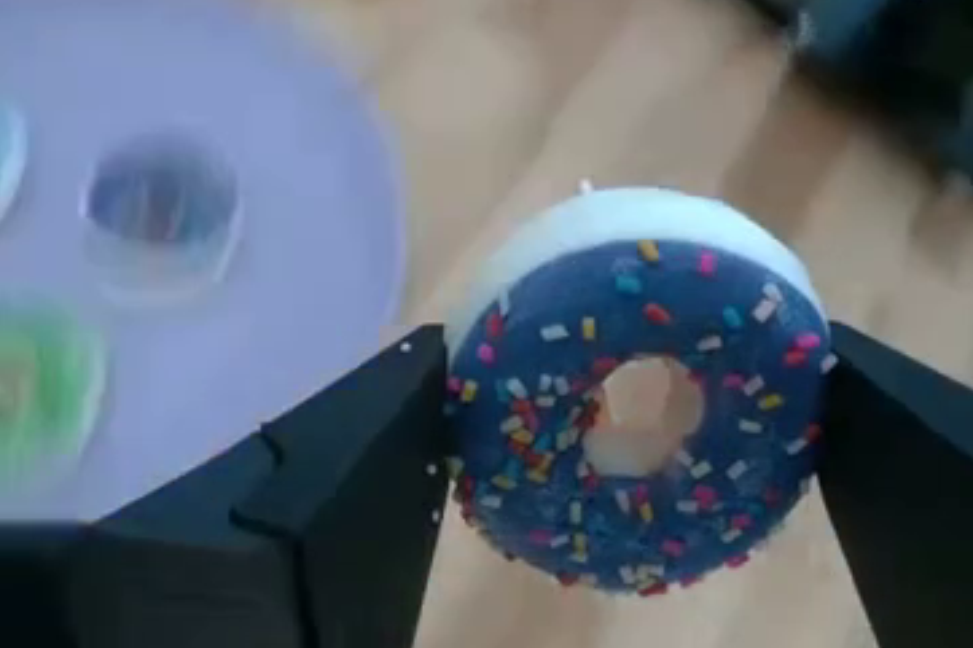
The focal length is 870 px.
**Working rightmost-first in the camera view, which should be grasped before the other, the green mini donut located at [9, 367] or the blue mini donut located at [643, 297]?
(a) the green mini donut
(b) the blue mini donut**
b

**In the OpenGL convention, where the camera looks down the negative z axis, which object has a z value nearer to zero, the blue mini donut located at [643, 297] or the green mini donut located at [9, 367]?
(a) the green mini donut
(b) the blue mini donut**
b

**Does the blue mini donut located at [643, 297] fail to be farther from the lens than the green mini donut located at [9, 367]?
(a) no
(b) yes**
b

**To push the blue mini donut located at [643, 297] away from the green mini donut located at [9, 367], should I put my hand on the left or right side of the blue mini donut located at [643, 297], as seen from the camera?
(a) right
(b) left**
b

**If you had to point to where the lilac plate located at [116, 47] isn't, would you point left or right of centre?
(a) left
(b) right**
b

